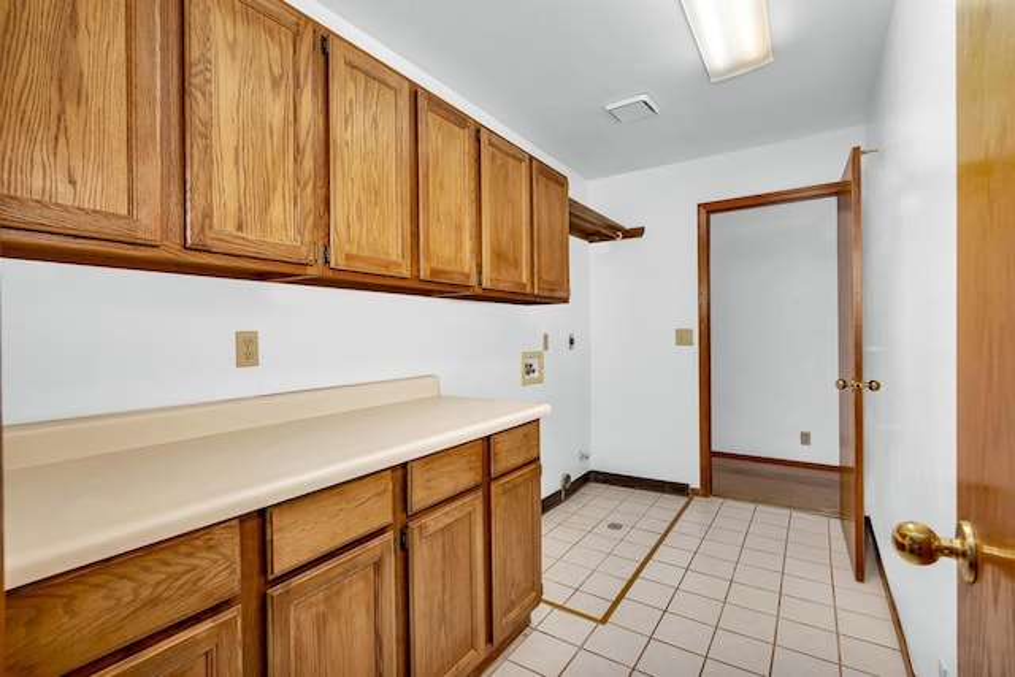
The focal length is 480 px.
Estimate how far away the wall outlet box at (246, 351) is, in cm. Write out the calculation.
Opposite edges: (246, 330), (247, 367)
Actual span ≈ 12.1 cm
Apparent span = sqrt((247 - 246)^2 + (367 - 330)^2) = 37 px
Distance from the camera = focal length * actual span / apparent span = 480 * 12.1 / 37 = 157.0 cm
